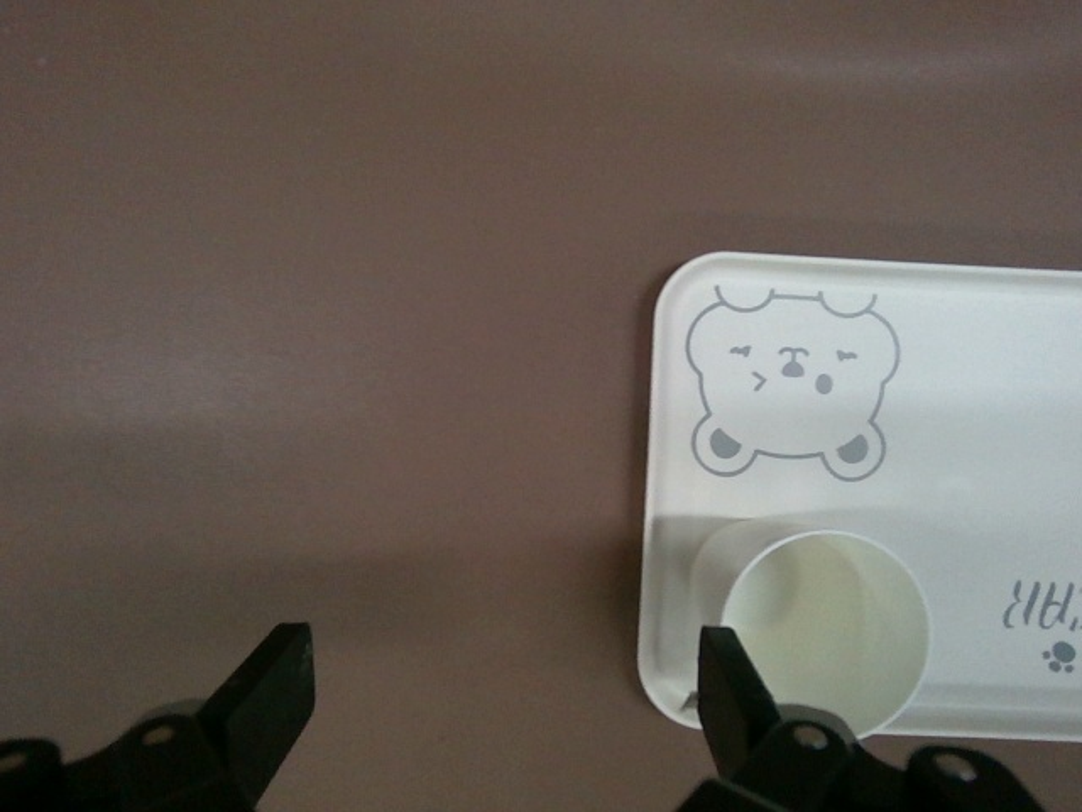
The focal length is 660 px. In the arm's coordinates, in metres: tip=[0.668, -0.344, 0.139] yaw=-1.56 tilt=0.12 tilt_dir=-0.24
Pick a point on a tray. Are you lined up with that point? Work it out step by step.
Tray: pixel (930, 440)
Going straight down, the gripper lands at: (516, 554)
Offset right in the picture ~ 0.202 m
Offset up in the picture ~ 0.049 m
Picture right, in the arm's axes = (cos(yaw), sin(yaw)) = (cos(-1.56), sin(-1.56)) = (0.011, -1.000)
Picture up, in the arm's axes = (-sin(yaw), cos(yaw)) = (1.000, 0.011)
Move = offset right * picture right + offset up * picture up = 0.202 * (0.011, -1.000) + 0.049 * (1.000, 0.011) = (0.051, -0.201) m
New position = tip + move = (0.668, -0.344) + (0.051, -0.201) = (0.719, -0.545) m
Distance to move = sqrt(0.051**2 + (-0.201)**2) = 0.207 m
Lined up (within 0.02 m)? 0.207 >= 0.02, so no
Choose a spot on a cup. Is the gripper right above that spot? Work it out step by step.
Cup: pixel (824, 608)
Going straight down, the gripper lands at: (516, 554)
Offset right in the picture ~ 0.147 m
Offset up in the picture ~ -0.030 m
Picture right, in the arm's axes = (cos(yaw), sin(yaw)) = (cos(-1.56), sin(-1.56)) = (0.011, -1.000)
Picture up, in the arm's axes = (-sin(yaw), cos(yaw)) = (1.000, 0.011)
Move = offset right * picture right + offset up * picture up = 0.147 * (0.011, -1.000) + (-0.030) * (1.000, 0.011) = (-0.028, -0.147) m
New position = tip + move = (0.668, -0.344) + (-0.028, -0.147) = (0.640, -0.491) m
Distance to move = sqrt((-0.028)**2 + (-0.147)**2) = 0.150 m
Lined up (within 0.02 m)? 0.150 >= 0.02, so no
